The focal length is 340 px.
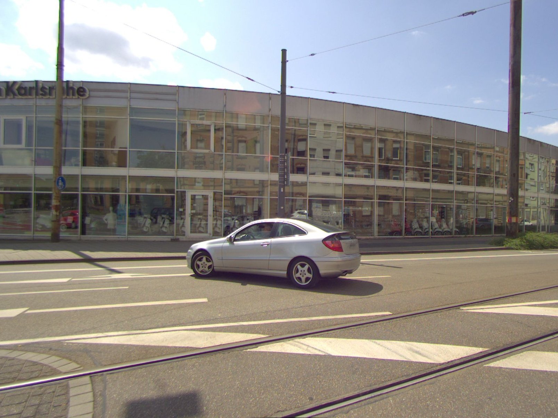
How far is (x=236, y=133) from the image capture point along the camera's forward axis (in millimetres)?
20708

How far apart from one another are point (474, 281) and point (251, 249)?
485cm

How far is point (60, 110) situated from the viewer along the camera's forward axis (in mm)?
16382

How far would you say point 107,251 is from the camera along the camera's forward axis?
37.9 feet

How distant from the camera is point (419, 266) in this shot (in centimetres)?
917

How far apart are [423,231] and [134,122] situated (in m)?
18.1

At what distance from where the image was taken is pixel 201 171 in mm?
16665

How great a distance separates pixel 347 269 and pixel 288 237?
4.46 ft

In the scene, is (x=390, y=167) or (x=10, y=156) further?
(x=390, y=167)

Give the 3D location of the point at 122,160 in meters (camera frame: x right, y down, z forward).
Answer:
(-7.33, -2.21, 16.45)

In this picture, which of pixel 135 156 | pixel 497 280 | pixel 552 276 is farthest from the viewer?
pixel 135 156

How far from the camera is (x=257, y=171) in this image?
1707 centimetres

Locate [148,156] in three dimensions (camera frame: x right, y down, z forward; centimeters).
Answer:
(-613, -240, 1644)

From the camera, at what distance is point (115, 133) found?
676 inches

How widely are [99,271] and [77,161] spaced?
1002cm

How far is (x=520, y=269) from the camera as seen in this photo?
872cm

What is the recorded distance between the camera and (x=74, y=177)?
17.7 meters

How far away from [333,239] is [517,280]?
14.3ft

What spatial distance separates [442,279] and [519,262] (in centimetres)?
500

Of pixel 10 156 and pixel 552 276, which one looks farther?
pixel 10 156

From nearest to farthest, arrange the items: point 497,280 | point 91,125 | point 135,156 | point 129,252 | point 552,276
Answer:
point 497,280 < point 552,276 < point 129,252 < point 135,156 < point 91,125

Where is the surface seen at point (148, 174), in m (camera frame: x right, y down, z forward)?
(-6.36, -1.63, 17.04)

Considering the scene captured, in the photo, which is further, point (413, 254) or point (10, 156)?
point (10, 156)
